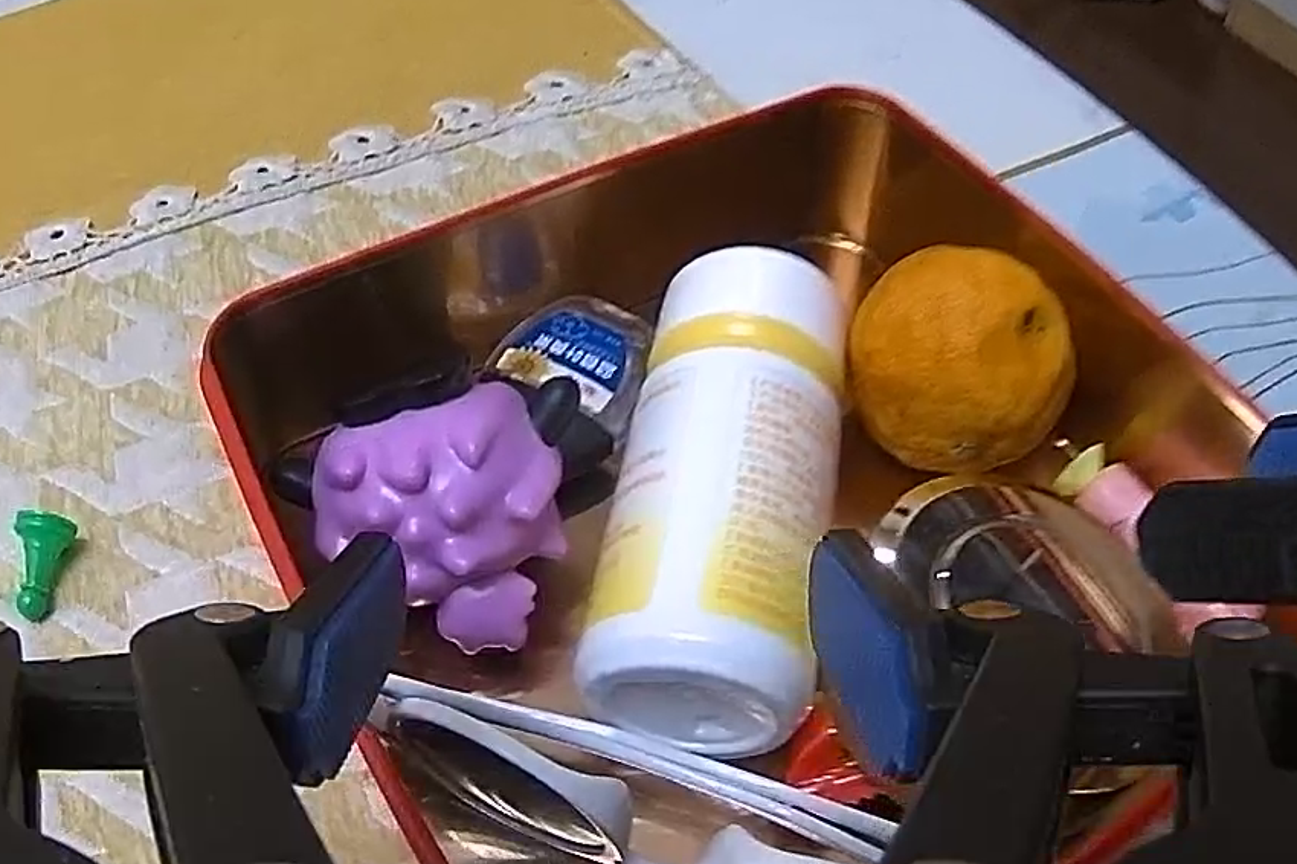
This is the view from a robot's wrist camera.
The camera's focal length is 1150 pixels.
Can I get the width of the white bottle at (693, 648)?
4.2 centimeters
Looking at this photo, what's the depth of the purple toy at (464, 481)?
21.4 centimeters
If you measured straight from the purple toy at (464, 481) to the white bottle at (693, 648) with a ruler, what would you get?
5.5 centimeters
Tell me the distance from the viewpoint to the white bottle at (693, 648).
18.9 centimeters
